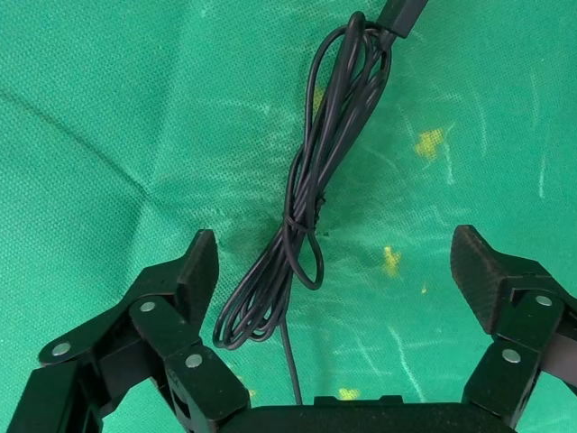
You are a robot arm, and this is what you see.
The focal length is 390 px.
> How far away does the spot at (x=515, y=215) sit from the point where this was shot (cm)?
I'd estimate 19.5cm.
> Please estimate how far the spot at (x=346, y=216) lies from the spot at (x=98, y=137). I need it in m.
Roughly 0.101m.
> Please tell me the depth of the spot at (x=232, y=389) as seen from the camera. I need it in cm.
That's 7.7cm.
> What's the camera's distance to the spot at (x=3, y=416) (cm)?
Estimated at 16.0cm.
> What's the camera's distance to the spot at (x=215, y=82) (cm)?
Estimated at 14.6cm.
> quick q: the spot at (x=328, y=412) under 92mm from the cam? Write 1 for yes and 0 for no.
1
